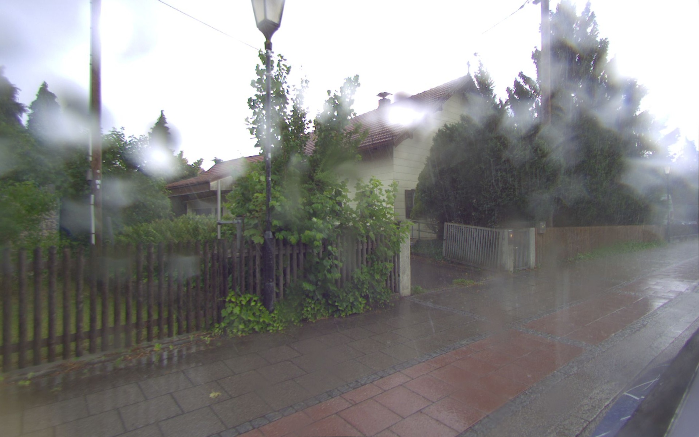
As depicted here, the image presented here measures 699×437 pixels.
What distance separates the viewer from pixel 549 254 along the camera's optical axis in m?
10.3

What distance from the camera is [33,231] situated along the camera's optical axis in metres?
7.20

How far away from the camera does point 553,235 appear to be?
34.5 ft

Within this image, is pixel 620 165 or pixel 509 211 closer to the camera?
pixel 509 211

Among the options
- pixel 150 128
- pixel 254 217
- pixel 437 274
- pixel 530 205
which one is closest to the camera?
pixel 254 217

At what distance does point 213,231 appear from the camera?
18.9ft

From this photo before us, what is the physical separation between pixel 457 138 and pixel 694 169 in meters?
41.6

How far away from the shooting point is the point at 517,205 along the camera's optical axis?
964cm

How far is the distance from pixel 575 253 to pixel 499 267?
4403 mm

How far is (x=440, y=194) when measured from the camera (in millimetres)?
10744

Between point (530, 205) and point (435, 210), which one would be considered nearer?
point (530, 205)

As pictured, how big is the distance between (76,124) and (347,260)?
3839 cm

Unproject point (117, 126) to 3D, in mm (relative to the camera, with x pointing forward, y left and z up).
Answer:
(9506, 5986, 2211)

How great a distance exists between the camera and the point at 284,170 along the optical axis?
5528mm

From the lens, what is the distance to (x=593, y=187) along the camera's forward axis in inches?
563

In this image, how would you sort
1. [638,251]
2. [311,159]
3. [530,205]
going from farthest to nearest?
[638,251] > [530,205] > [311,159]

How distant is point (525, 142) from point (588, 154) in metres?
6.33

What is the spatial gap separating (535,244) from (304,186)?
709 cm

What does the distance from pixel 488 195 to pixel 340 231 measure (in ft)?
19.4

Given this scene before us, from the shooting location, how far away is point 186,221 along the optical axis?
7189mm

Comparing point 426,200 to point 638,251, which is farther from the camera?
point 638,251

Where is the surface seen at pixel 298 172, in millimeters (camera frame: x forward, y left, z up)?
(5084, 647, 563)

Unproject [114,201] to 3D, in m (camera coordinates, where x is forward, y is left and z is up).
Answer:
(9.31, 5.93, 0.31)
